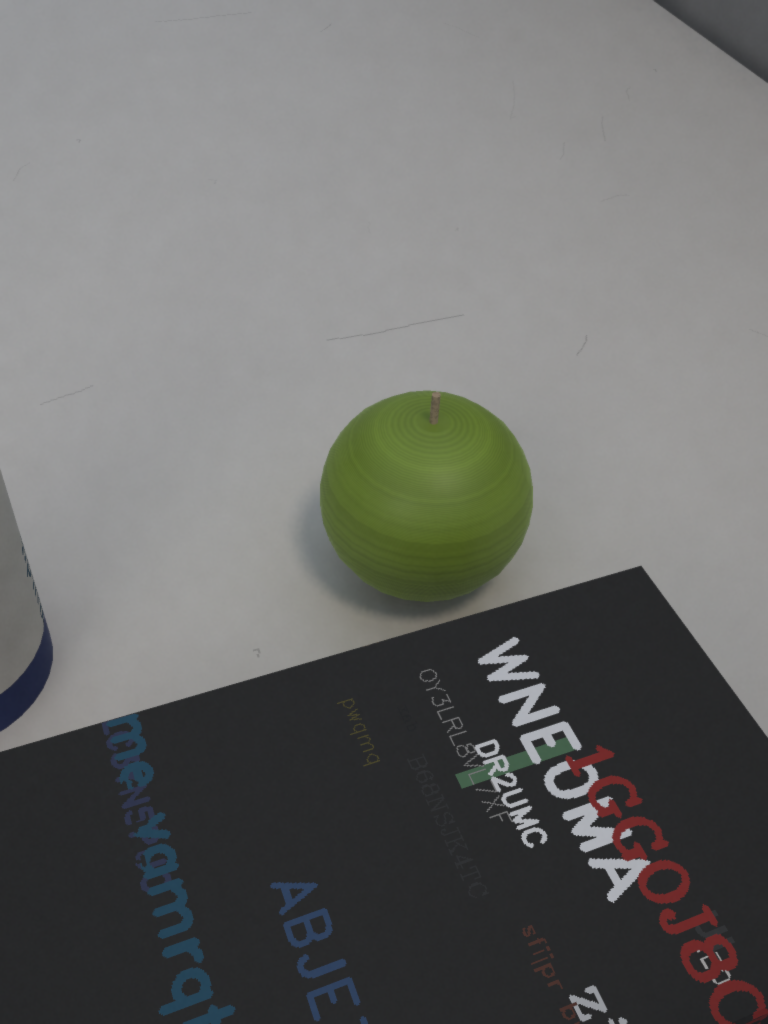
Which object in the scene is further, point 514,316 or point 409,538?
point 514,316

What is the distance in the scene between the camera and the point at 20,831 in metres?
0.209

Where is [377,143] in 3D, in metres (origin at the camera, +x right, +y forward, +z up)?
(-0.003, 0.551, 0.194)

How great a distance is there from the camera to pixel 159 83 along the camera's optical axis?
0.590 meters

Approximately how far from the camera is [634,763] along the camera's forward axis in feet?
0.740

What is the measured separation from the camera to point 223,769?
0.220 meters

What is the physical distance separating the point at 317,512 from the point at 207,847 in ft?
0.550

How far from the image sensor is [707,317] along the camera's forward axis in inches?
17.85

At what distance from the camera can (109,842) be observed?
208 millimetres

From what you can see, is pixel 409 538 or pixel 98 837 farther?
pixel 409 538

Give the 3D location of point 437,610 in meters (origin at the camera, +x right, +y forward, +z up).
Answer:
(0.017, 0.334, -0.031)

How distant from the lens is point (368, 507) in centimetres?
29.9

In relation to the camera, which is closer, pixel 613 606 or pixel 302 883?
pixel 302 883

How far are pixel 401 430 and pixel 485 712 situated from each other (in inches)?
3.90

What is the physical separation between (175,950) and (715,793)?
114 mm

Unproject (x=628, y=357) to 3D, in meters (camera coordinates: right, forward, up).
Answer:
(0.101, 0.431, 0.064)

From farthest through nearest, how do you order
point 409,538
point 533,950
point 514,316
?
point 514,316 > point 409,538 > point 533,950

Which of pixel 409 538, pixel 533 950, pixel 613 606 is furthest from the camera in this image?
pixel 409 538

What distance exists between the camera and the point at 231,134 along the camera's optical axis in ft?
1.809

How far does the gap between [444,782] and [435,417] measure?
117 millimetres

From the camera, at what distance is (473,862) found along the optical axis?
208 millimetres

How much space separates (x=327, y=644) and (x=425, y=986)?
0.463 ft

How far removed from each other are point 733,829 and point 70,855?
0.134 meters
